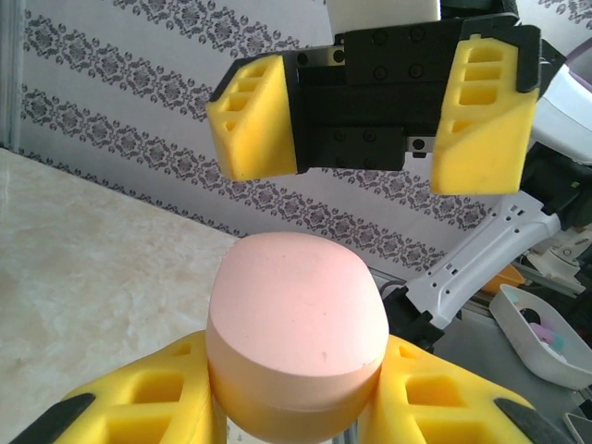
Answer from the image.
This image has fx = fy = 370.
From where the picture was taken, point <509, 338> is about 78.6 centimetres away.
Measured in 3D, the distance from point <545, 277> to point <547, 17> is 92.6 centimetres.
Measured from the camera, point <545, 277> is 123.0 centimetres away.
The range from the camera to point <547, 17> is 61.2 centimetres.
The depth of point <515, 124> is 10.7 centimetres.
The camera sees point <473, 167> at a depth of 10.9 centimetres.
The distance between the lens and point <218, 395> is 7.2 centimetres.
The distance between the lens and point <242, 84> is 16.0 centimetres.
